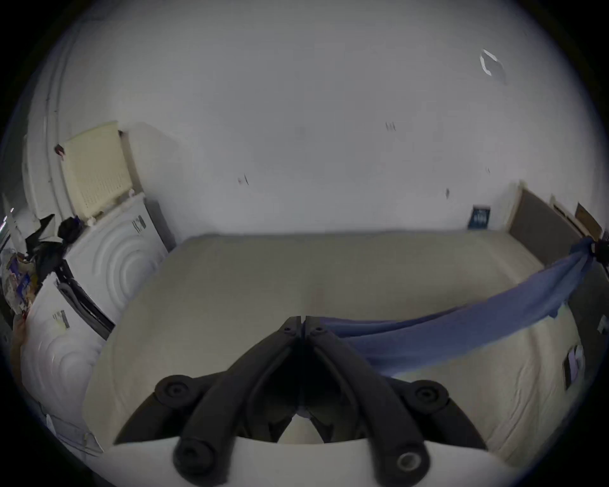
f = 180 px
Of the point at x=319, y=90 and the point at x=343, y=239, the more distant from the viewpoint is the point at x=343, y=239.
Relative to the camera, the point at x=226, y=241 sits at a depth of 83.4 cm.
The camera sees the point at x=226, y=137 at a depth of 64.1 cm.
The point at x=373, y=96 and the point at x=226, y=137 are 61.9 cm apart.
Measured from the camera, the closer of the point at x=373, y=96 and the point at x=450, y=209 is the point at x=373, y=96.
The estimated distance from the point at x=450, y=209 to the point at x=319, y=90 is 81.4 cm.
